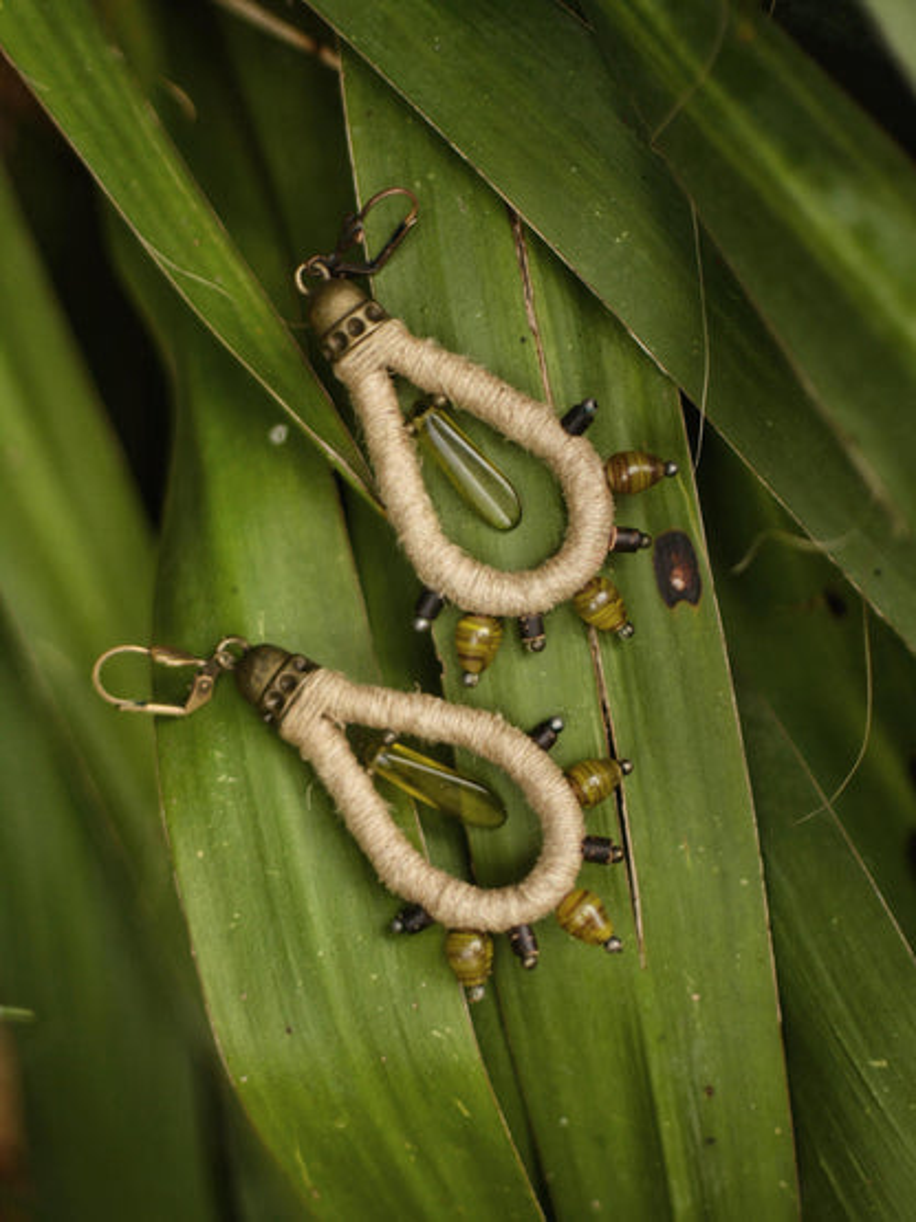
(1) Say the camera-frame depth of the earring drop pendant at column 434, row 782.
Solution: Approximately 17.0 centimetres
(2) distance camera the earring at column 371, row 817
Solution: Approximately 16.6 centimetres
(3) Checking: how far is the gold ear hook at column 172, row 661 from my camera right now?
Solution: Approximately 16.7 centimetres
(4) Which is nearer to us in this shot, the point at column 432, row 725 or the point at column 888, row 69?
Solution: The point at column 888, row 69
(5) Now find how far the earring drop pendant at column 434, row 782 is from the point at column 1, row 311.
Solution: Approximately 7.7 centimetres
